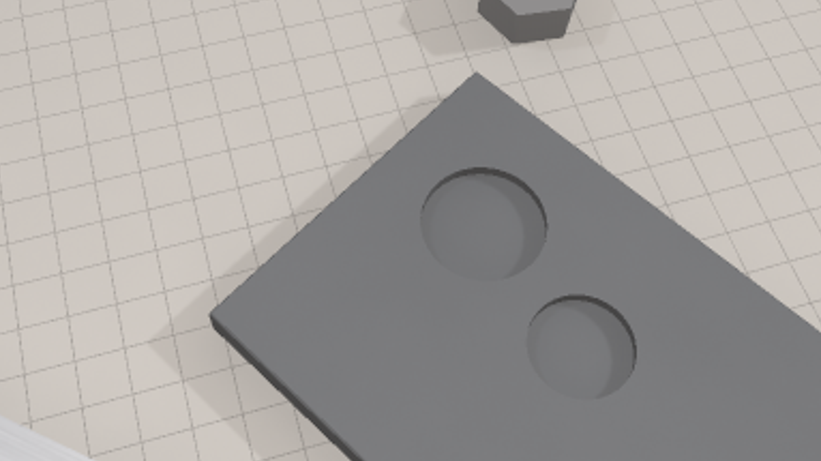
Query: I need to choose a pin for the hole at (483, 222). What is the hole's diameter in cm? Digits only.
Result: 3.1
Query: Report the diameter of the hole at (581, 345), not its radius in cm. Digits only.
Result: 2.5
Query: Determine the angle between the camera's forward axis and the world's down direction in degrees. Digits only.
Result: 27
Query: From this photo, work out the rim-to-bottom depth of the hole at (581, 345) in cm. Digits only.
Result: 0.3
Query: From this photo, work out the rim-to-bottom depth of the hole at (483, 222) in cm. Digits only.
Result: 0.3
